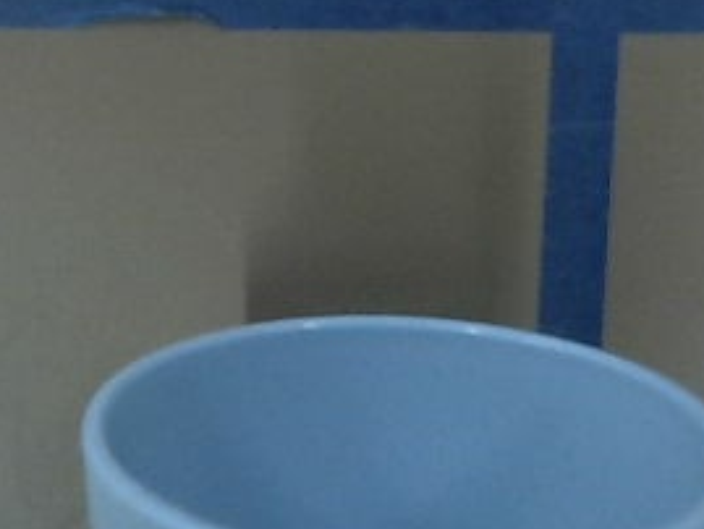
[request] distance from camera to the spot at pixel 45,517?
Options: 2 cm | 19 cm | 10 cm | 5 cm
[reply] 19 cm
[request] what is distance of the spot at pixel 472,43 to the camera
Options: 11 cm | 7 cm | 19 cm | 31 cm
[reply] 19 cm
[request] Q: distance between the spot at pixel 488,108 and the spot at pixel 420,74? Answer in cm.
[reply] 1 cm
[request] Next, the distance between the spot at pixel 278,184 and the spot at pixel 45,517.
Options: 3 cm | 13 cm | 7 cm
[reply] 7 cm
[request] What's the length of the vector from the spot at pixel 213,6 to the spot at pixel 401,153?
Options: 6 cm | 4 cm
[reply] 4 cm
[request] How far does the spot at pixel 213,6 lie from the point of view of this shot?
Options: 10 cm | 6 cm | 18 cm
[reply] 18 cm
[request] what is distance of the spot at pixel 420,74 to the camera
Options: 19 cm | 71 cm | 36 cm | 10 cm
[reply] 19 cm
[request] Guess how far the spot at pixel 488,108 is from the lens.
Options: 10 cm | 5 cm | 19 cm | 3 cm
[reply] 19 cm
